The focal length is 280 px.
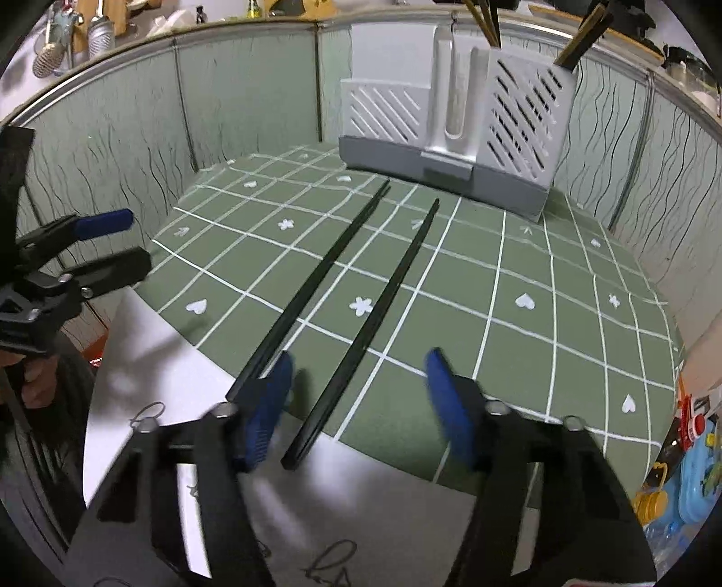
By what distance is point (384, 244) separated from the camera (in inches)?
8.02

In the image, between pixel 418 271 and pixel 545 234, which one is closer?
pixel 418 271

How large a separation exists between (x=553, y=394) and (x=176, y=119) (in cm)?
81.1

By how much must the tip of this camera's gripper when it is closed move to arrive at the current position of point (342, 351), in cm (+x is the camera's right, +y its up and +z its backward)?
(-0.9, 0.4, -1.2)

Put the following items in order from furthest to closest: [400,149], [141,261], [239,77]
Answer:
[239,77] → [400,149] → [141,261]

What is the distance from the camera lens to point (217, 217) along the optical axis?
239 millimetres

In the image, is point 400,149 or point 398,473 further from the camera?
point 400,149

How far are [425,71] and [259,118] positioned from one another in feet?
2.09

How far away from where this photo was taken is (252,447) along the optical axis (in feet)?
0.22

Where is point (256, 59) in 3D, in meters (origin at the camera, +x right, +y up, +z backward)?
(-0.278, 0.630, -0.529)

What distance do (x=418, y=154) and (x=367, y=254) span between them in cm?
14.1

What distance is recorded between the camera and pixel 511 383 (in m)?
0.12

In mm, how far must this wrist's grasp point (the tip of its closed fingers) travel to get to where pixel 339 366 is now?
12

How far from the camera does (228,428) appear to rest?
68 mm

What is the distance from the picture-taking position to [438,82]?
8.04 inches

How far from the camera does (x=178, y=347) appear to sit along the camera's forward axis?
0.455 ft

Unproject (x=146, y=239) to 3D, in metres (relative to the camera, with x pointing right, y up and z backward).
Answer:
(-0.561, 0.131, -0.570)

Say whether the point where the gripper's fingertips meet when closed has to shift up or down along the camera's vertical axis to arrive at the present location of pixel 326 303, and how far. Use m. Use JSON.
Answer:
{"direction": "up", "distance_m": 0.028}

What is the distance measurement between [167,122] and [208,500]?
74.9 cm

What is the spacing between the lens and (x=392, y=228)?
21.8 cm

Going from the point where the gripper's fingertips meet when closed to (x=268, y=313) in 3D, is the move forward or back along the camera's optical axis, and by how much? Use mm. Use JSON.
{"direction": "forward", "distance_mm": 30}

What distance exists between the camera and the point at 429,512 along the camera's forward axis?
0.278ft

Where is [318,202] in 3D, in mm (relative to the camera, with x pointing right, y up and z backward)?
(-37, 81, -250)

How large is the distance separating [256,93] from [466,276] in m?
0.77

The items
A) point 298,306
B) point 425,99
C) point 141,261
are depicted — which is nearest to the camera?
point 141,261

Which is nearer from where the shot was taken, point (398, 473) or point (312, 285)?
point (398, 473)

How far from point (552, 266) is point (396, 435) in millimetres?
183
